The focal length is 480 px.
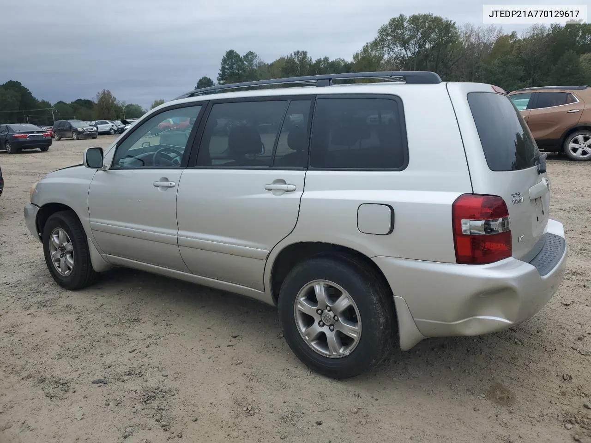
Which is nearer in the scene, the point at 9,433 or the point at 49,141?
the point at 9,433

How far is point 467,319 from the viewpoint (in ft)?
8.33

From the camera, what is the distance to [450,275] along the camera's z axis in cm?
246

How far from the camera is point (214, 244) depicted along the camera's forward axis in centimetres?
343

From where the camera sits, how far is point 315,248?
3.06 meters

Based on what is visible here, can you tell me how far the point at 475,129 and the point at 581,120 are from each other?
10.1 metres

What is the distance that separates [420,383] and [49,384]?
93.0 inches

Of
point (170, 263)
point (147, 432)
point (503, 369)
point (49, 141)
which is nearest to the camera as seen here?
point (147, 432)

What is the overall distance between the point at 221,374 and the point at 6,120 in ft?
256

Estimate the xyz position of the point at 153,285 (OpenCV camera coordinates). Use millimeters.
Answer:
(-1413, 639, 4766)

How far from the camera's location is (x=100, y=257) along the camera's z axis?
4406mm

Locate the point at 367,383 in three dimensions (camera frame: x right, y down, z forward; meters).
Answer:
(0.45, 1.01, 2.99)

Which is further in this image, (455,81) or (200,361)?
(200,361)

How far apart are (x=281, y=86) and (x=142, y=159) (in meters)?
1.40

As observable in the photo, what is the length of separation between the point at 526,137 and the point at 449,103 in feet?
2.45

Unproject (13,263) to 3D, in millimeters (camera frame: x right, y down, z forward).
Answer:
(-3328, 498, 5625)

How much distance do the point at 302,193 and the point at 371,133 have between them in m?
0.55

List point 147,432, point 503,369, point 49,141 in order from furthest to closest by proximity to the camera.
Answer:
point 49,141
point 503,369
point 147,432

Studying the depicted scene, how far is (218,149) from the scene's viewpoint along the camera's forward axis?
11.6ft

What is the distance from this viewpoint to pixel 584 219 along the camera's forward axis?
6578mm

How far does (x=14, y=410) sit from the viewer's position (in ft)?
9.25

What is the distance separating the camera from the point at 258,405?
9.14ft

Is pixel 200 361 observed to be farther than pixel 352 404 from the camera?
Yes
